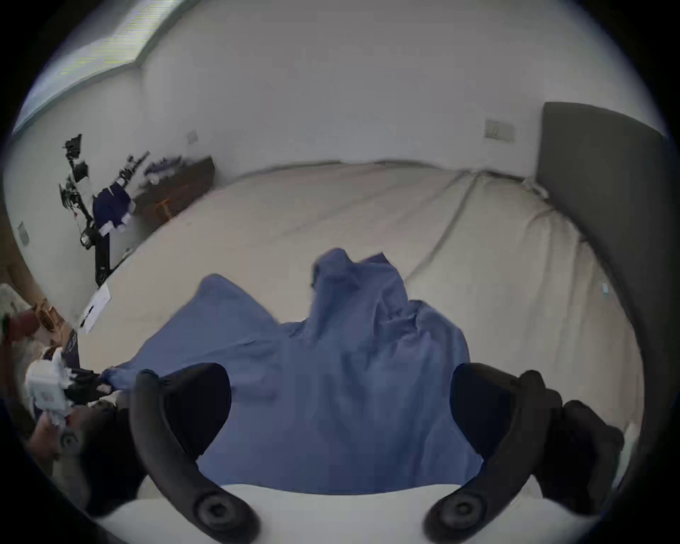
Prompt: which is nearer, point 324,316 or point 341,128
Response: point 324,316

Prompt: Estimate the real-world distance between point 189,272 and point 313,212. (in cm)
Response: 39.1

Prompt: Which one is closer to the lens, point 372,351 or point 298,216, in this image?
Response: point 372,351

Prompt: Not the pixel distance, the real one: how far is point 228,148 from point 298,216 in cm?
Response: 126.2

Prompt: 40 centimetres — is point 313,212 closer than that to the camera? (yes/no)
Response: No.

